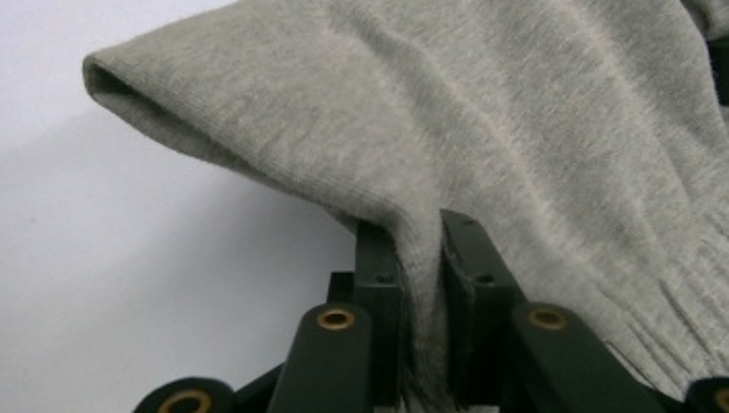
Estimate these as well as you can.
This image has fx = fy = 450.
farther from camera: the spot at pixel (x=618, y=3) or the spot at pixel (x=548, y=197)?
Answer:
spot at pixel (x=618, y=3)
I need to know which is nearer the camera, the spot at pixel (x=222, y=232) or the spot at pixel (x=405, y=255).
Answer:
spot at pixel (x=405, y=255)
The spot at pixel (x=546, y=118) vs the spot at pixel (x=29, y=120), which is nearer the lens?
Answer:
spot at pixel (x=546, y=118)
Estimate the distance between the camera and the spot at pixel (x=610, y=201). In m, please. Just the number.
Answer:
0.125
